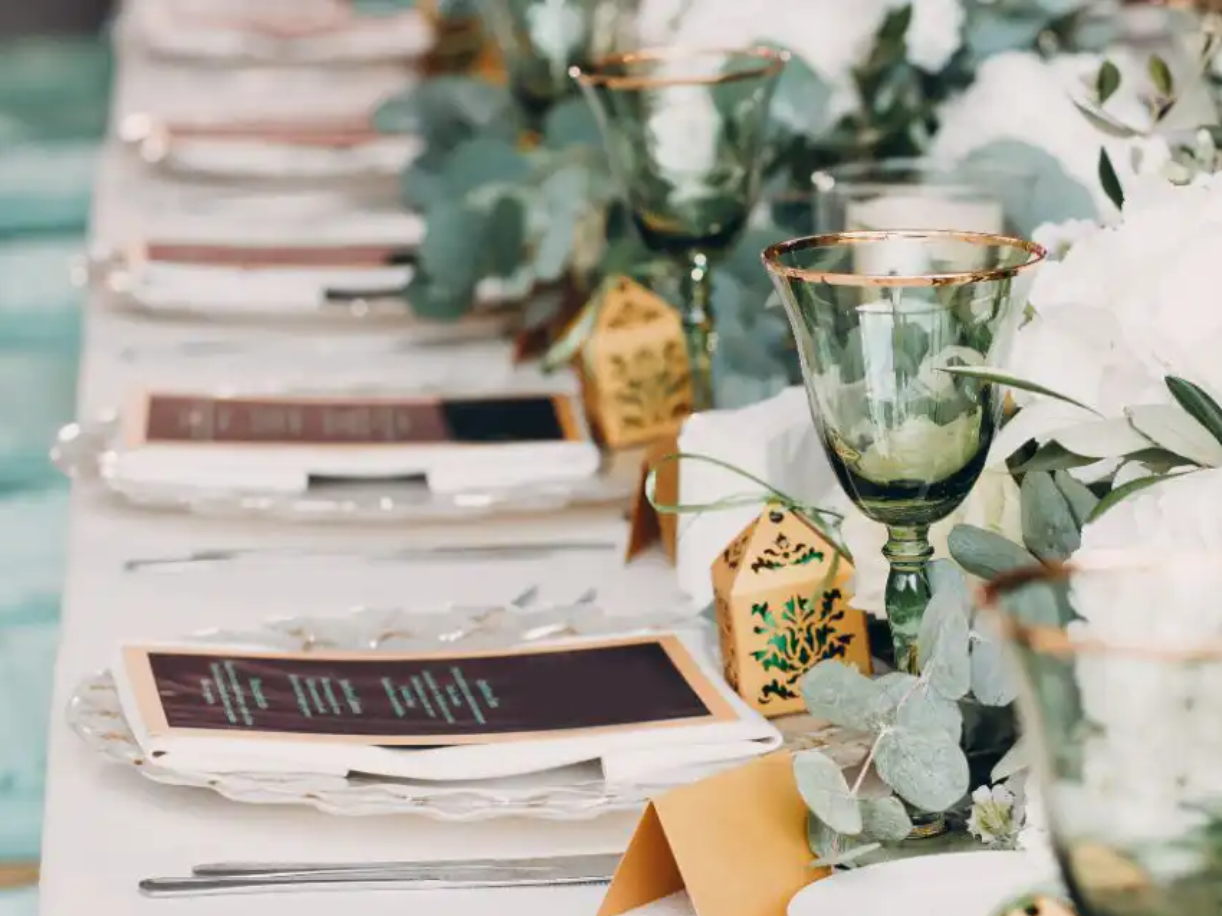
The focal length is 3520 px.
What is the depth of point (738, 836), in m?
1.101
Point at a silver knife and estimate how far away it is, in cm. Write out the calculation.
Pixel: (371, 554)
Edge pixels: (121, 567), (616, 547)
Span in pixels = sqrt((616 - 121)**2 + (567 - 547)**2) = 495 px
Actual span ~ 20.5 cm
Depth = focal length * actual span / span in pixels = 3520 * 20.5 / 495 = 145.8 cm
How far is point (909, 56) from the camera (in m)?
1.701
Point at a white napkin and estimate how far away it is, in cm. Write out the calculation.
Pixel: (489, 755)
Edge pixels: (145, 749), (779, 744)
Span in pixels = sqrt((779 - 145)**2 + (749 - 744)**2) = 634 px
Actual span ~ 21.2 cm
Depth = focal length * actual span / span in pixels = 3520 * 21.2 / 634 = 117.7 cm
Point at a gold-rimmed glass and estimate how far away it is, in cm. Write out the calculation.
Pixel: (904, 376)
Edge pixels: (900, 230), (912, 669)
Span in pixels = sqrt((912 - 900)**2 + (669 - 230)**2) = 439 px
Actual span ~ 13.9 cm
Depth = focal length * actual span / span in pixels = 3520 * 13.9 / 439 = 111.5 cm
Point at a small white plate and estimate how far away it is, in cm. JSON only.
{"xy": [912, 906], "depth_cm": 107.6}
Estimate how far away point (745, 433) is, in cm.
131.8
